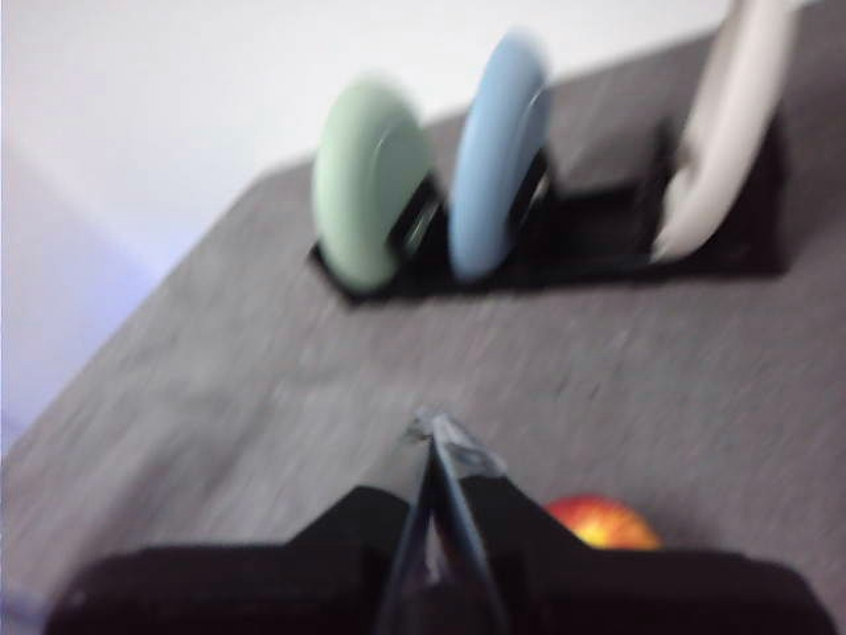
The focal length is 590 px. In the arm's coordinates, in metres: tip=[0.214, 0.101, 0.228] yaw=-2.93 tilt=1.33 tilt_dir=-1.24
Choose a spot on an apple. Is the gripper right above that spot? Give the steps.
Apple: pixel (602, 519)
Spot straight below the gripper: below the image
Gap right in the image ≈ 0.013 m
Gap up in the image ≈ 0.074 m
Image right, in the arm's axes = (cos(yaw), sin(yaw)) = (cos(-2.93), sin(-2.93)) = (-0.978, -0.210)
Image up, in the arm's axes = (-sin(yaw), cos(yaw)) = (0.210, -0.978)
Move = gap right · image right + gap up · image up = 0.013 · (-0.978, -0.210) + 0.074 · (0.210, -0.978) = (0.003, -0.075) m
Target = tip + move = (0.214, 0.101) + (0.003, -0.075) = (0.217, 0.026) m
Length of the move = √(0.003² + (-0.075)²) = 0.075 m
Lined up (within 0.02 m)? 0.075 ≥ 0.02, so no
